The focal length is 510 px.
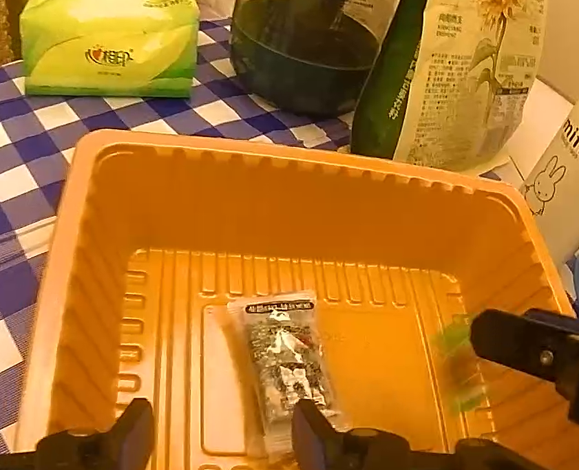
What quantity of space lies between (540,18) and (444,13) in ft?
0.498

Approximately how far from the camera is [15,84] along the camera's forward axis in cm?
36.1

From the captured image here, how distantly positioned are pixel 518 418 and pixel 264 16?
315mm

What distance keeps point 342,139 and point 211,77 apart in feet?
0.402

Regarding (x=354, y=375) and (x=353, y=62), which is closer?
(x=354, y=375)

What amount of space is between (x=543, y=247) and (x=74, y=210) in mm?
262

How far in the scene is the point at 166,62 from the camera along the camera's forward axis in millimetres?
353

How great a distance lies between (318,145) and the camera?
39.5 cm

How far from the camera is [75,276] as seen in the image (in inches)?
7.87

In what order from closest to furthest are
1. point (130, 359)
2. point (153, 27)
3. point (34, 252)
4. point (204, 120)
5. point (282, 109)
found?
1. point (130, 359)
2. point (34, 252)
3. point (153, 27)
4. point (204, 120)
5. point (282, 109)

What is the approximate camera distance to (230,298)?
0.283 metres

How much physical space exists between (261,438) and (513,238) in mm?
193

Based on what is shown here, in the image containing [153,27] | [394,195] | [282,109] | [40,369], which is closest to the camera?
[40,369]

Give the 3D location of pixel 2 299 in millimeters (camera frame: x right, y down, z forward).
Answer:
(-153, 32, 242)

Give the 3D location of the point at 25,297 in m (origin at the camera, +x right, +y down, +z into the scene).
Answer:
(-0.140, 0.032, 0.247)

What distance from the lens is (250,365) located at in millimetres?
242

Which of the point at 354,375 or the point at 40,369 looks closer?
the point at 40,369

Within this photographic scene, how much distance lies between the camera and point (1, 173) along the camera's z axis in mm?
298

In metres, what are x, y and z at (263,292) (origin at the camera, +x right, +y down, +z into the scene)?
(-0.015, 0.033, 0.290)

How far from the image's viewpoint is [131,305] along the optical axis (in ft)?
0.869

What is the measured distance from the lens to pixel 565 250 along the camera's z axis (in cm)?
35.3

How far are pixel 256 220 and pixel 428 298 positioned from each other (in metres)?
0.122

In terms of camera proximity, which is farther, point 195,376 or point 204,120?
point 204,120
